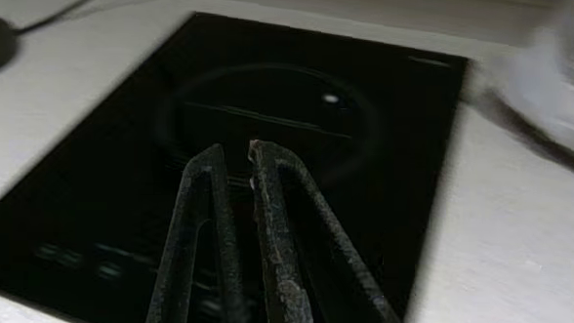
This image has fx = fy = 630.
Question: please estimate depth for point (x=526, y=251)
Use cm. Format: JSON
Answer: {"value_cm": 45.1}

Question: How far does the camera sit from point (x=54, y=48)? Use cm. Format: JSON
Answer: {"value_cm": 65.1}

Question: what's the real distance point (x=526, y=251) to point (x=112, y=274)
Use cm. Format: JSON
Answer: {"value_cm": 28.1}

